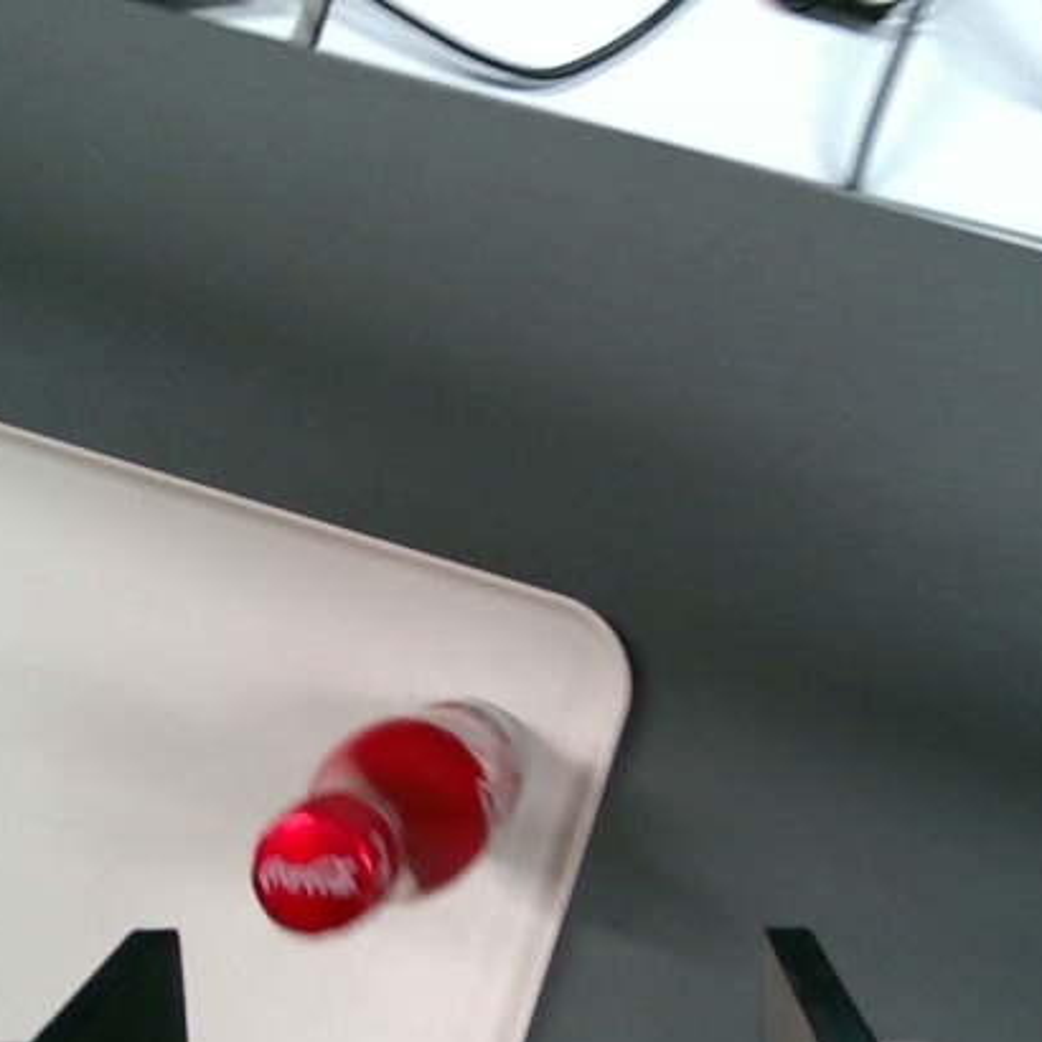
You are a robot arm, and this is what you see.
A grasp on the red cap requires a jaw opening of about 32 mm.
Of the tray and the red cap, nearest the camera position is the red cap.
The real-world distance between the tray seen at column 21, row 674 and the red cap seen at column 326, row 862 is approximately 254 mm.
